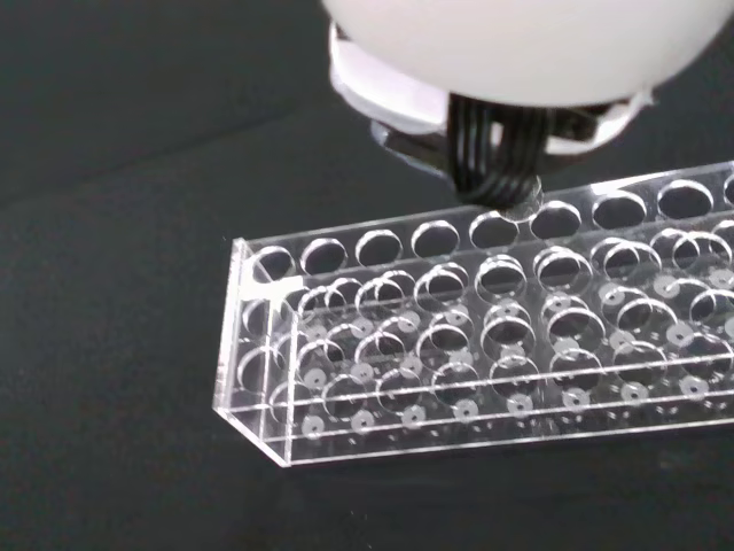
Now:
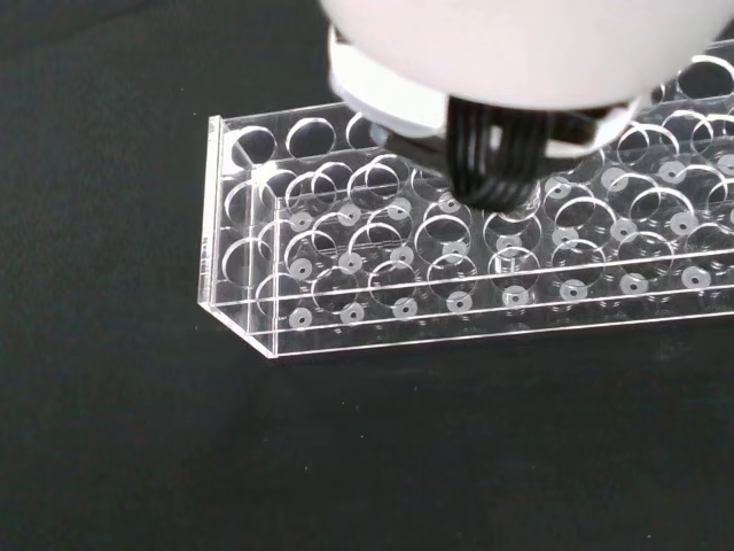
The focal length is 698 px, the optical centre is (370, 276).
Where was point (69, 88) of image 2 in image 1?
[110, 217]
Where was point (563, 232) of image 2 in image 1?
[562, 342]
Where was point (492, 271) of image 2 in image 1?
[493, 378]
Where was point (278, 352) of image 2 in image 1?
[291, 460]
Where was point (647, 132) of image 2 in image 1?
[636, 250]
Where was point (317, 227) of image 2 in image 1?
[329, 338]
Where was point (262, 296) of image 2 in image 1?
[275, 402]
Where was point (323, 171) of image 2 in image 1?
[337, 287]
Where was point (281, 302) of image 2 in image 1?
[294, 410]
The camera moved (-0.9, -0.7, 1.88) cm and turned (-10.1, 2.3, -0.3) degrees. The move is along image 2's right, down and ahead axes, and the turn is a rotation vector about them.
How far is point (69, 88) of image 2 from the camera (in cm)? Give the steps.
In image 1: (110, 217)
Lens distortion: small
Corrected for the turn = (110, 217) rotated by (10.1, -2.3, 0.3) degrees = (69, 86)
Parallax in y = 86 − 88 = -2 px, too small to triangulate
Estimated depth ≈ 39.7 cm
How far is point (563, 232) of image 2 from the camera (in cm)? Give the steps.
In image 1: (562, 342)
Lens distortion: small
Corrected for the turn = (562, 342) rotated by (10.1, -2.3, 0.3) degrees = (532, 219)
Parallax in x = 532 − 563 = -31 px
Pixels from centre = 532 − 370 = 162 px
Depth = (focal length × move right − pixels from centre × move ahead) ÷ parallax = (698 × (-0.9) − 162 × 1.88) ÷ (-31) = (-628.2 − 304.56) ÷ (-31) = -932.76 ÷ (-31) = 30.1 cm
